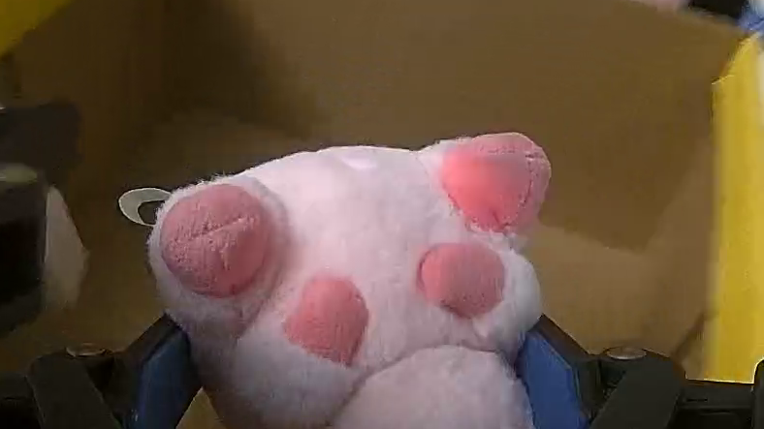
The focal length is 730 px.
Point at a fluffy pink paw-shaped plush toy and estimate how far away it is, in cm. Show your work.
Position in the image: (354, 296)
Edge pixels: (186, 332), (530, 325)
Span in pixels = √((530 - 186)² + (332 - 325)²) = 344 px
Real span ≈ 6.0 cm
Distance from the camera = focal length · real span / span in pixels = 730 · 6.0 / 344 = 12.7 cm
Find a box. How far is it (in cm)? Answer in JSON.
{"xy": [213, 34], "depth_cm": 31.1}
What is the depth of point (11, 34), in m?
0.223
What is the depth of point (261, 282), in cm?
11.8
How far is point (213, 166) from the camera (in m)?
0.322
